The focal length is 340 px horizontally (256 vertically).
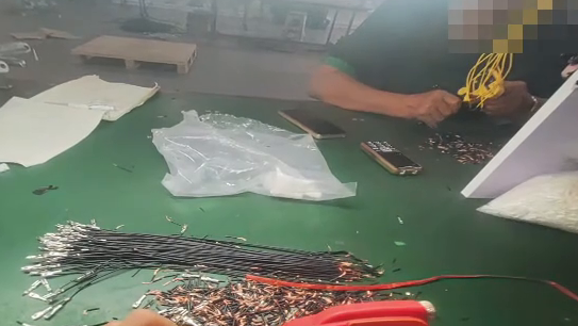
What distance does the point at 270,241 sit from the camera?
364 millimetres

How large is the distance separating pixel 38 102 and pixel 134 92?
0.187 m

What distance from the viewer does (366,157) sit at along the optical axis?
2.106 ft

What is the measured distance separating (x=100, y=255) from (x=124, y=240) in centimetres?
3.1

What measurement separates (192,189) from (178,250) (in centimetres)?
13.4

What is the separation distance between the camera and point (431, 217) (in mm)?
484

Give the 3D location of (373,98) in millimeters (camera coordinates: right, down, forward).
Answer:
(182, -180, 861)

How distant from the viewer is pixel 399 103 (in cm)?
83.9

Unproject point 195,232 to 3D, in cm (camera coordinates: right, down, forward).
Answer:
(-10.5, 10.2, 35.8)

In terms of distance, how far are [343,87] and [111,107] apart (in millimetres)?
518

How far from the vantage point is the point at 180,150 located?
1.537ft

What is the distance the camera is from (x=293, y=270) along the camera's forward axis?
0.318 m

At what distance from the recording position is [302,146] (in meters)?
0.612

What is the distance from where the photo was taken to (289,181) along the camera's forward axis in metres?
0.450

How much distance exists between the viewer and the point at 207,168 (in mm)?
457

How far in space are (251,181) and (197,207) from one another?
0.095 m

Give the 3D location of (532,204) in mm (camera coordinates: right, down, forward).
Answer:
(325, 80, 493)
